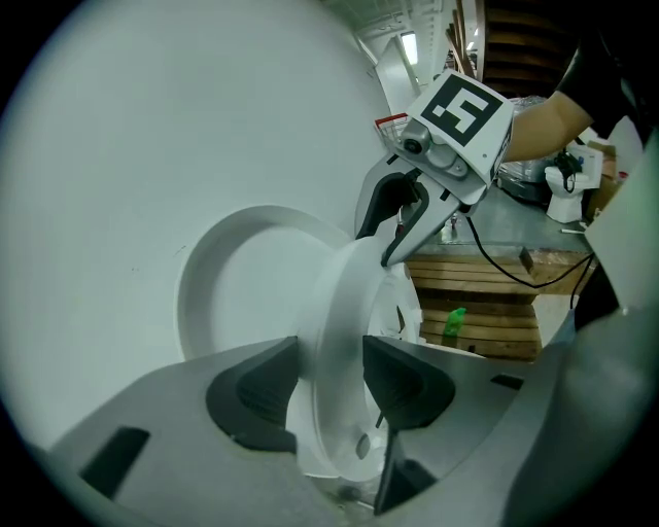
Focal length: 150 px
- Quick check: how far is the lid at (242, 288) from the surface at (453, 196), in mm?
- About 251mm
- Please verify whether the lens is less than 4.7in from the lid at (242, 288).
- No
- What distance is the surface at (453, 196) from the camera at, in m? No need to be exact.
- About 0.11m
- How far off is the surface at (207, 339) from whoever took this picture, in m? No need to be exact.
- About 0.14m
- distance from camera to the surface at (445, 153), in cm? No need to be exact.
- About 10cm
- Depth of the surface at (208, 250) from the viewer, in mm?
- About 146mm
